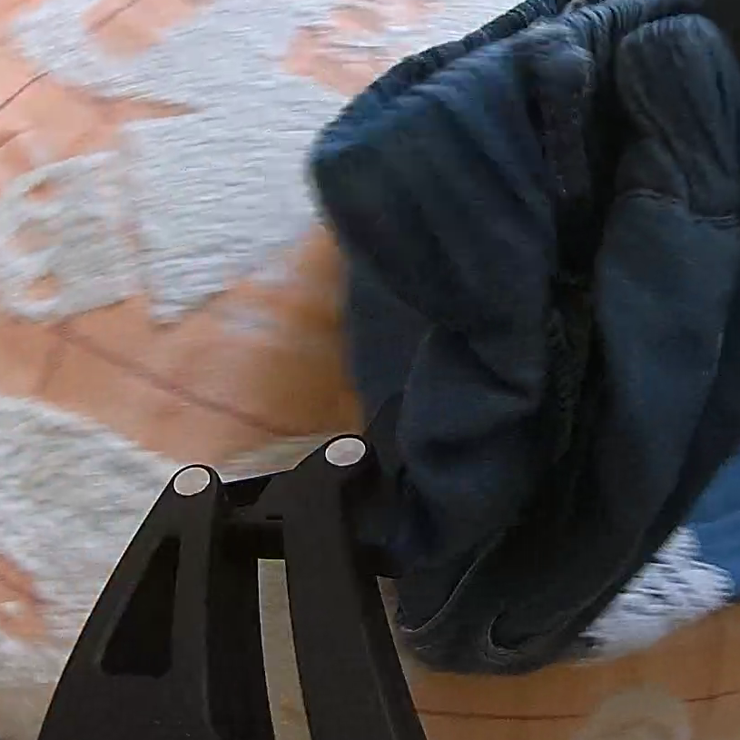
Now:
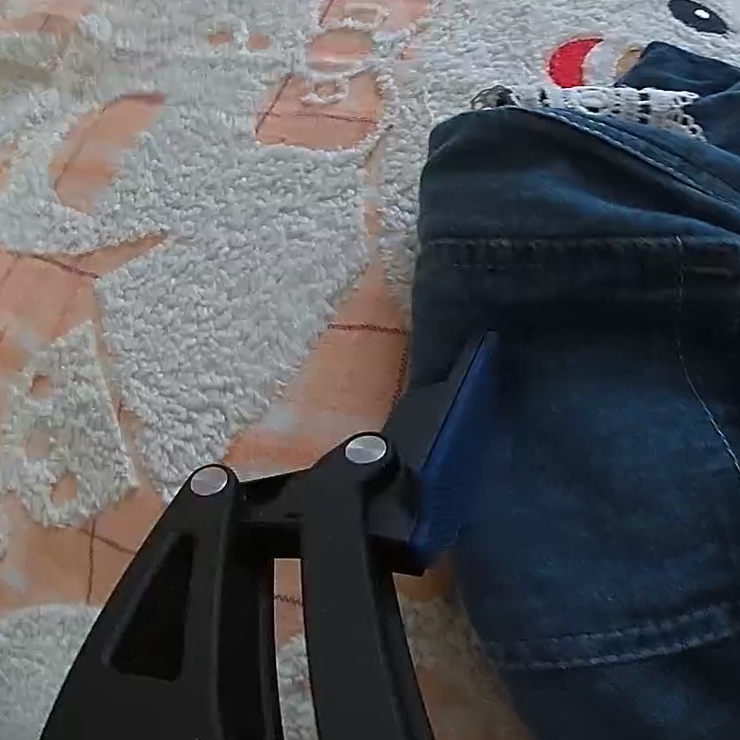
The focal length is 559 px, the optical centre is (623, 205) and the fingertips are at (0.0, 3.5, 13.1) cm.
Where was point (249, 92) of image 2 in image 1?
[278, 27]
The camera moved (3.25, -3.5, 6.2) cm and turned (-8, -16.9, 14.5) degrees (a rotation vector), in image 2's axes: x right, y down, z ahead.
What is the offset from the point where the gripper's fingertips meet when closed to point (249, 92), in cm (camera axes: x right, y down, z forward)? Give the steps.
Same point in image 1: (278, 27)
Lens distortion: large, but it mostly cancels out here
With the camera's turn undone = (278, 27) rotated by (8, 16.9, -14.5) degrees = (427, 34)
Parallax in x = 427 - 249 = 178 px
Pixels from centre = 427 - 623 = -196 px
Depth = (focal length * move right - pixels from centre * move ahead) / parallax = (559 * 3.25 - (-196) * 6.2) / 178 = (1816.75 - (-1215.2)) / 178 = 3031.95 / 178 = 17.0 cm
Right of the camera ~ -13.8 cm
Down from the camera ~ -4.2 cm
From the fingertips = (right, down, depth) - fingertips = (-13.8, -4.2, 17.0) - (0.0, 3.5, 13.1) = (-13.8, -7.7, 3.9) cm
Between the fingers? no
